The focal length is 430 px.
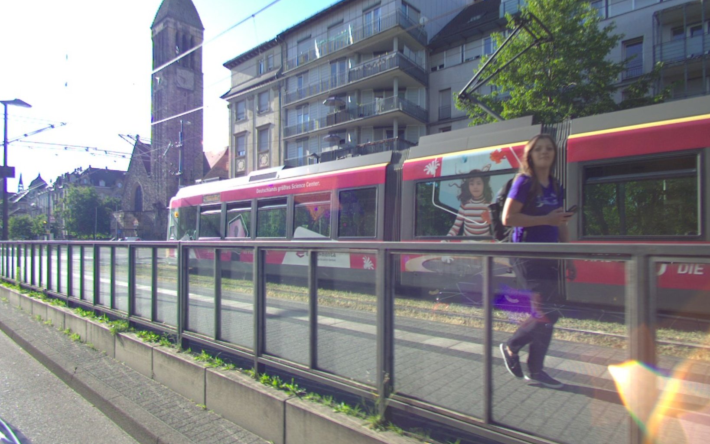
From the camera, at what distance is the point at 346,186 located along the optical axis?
10659 millimetres

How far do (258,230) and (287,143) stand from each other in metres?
25.6

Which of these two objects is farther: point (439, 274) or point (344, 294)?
point (344, 294)

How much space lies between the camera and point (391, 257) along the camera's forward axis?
9.54 metres

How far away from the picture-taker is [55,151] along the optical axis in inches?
904

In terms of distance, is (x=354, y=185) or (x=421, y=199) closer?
(x=421, y=199)

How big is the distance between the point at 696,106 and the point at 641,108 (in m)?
0.68

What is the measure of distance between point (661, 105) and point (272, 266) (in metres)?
9.63

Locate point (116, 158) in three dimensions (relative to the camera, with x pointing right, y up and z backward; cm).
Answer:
(-1381, 356, -2534)

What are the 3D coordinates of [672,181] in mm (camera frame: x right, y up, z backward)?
(4644, 572, -6263)

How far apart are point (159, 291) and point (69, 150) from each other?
19.2 m

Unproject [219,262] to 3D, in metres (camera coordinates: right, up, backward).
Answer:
(-4.55, -1.33, -14.55)

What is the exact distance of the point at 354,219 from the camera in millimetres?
10392

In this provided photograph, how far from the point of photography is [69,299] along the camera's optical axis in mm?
7052

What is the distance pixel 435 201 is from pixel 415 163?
101 cm

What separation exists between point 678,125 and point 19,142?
25667 millimetres

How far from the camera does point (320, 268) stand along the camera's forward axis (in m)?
11.1

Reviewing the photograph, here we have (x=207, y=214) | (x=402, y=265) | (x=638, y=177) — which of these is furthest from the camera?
(x=207, y=214)

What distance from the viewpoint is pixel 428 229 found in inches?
351

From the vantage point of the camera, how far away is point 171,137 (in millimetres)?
80328

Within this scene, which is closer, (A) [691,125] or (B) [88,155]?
(A) [691,125]

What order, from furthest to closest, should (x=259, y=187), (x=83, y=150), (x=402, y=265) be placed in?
(x=83, y=150), (x=259, y=187), (x=402, y=265)

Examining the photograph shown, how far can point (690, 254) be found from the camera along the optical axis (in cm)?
143
